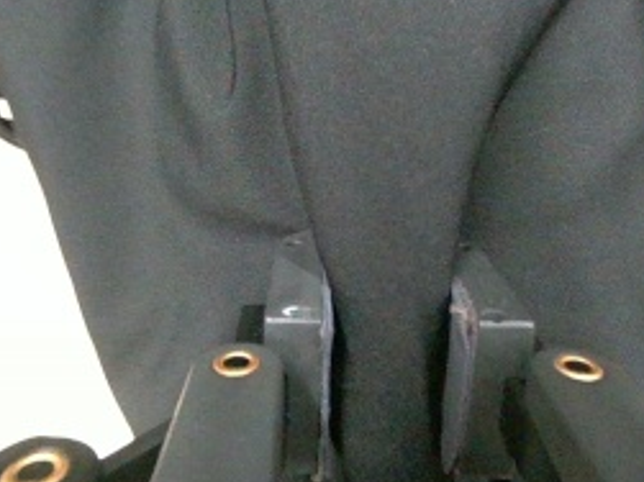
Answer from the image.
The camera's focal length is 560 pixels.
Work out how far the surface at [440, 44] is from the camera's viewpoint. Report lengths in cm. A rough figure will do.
Close to 9 centimeters.
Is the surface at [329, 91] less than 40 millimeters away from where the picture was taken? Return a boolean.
False
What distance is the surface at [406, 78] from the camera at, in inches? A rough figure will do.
The depth is 3 inches.
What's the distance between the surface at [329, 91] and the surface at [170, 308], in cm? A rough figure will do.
Roughly 8 centimeters.
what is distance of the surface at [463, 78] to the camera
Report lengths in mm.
Maybe 86 millimeters.
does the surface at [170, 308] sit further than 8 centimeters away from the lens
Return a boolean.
True
